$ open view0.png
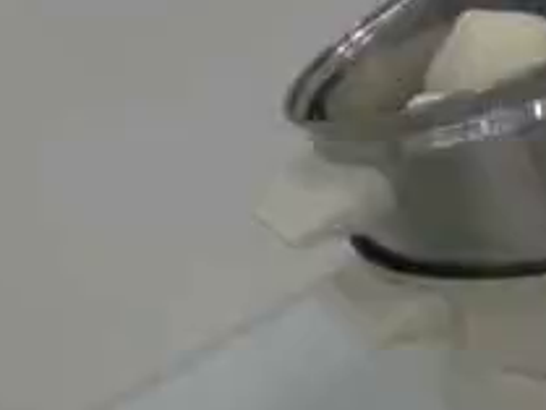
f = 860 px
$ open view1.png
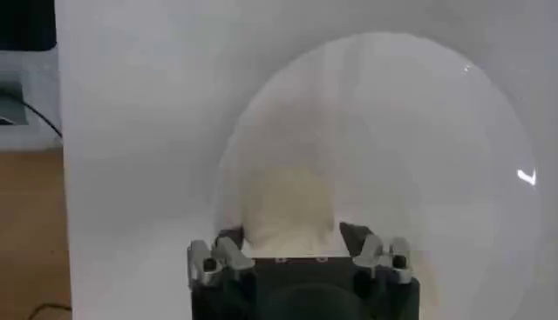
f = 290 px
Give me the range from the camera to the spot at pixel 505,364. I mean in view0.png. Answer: around 38.4 centimetres
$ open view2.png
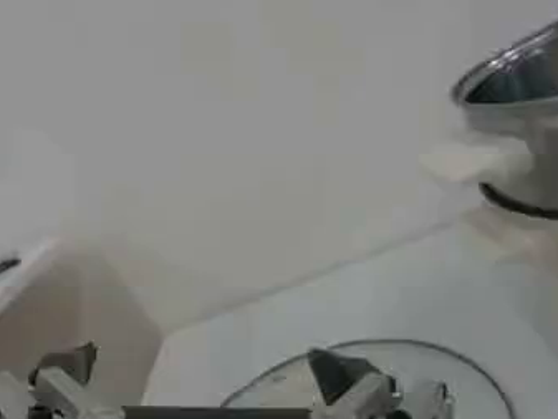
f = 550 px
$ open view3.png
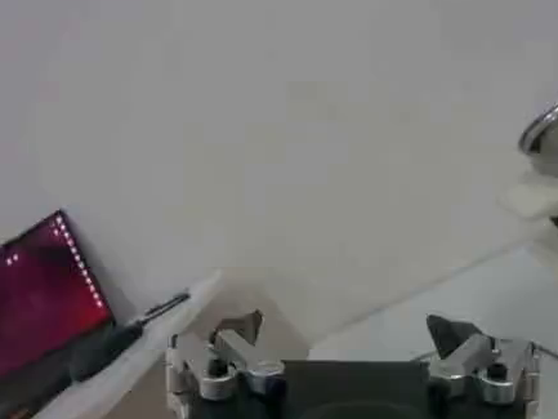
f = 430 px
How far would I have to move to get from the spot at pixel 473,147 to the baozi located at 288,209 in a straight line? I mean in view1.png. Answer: around 19.2 centimetres
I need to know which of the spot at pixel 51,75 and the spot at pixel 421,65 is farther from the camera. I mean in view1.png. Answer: the spot at pixel 51,75
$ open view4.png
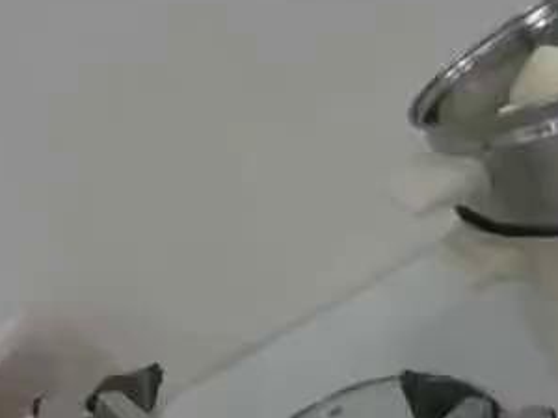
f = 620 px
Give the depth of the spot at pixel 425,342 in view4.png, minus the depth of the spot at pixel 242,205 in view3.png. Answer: -16.4 centimetres
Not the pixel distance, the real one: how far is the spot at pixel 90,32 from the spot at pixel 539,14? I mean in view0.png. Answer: around 32.8 centimetres
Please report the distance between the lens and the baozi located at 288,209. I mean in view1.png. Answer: around 23.6 centimetres
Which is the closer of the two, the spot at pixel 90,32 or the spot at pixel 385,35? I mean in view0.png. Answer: the spot at pixel 385,35
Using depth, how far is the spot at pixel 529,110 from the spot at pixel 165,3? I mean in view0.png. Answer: around 44.2 centimetres
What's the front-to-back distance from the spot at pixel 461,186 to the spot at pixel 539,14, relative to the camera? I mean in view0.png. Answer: around 20.8 centimetres
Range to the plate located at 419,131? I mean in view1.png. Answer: around 26.7 centimetres
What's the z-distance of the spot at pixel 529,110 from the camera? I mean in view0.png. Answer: around 30.3 centimetres
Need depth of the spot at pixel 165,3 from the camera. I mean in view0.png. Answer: around 69.2 centimetres
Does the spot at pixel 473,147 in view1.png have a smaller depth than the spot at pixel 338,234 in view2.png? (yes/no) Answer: yes
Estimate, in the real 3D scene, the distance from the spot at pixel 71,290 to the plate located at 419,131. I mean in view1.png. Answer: around 32.5 centimetres
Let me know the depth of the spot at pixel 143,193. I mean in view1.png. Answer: around 23.0 centimetres
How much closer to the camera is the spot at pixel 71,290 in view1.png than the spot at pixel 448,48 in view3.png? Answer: 39.2 centimetres
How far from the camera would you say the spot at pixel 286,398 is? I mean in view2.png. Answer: around 55.4 centimetres
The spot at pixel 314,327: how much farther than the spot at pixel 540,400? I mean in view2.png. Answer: around 22.4 centimetres
